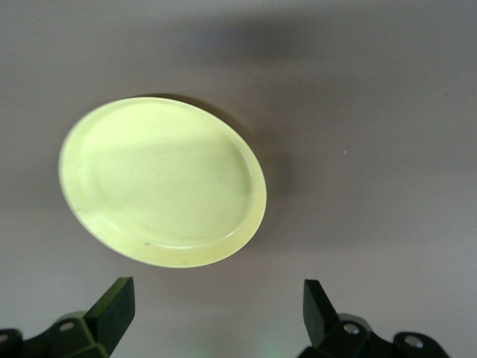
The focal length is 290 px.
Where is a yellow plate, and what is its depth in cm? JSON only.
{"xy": [161, 180], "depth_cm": 27.4}
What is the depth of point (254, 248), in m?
0.318
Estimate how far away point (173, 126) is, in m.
0.243
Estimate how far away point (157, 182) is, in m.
0.275
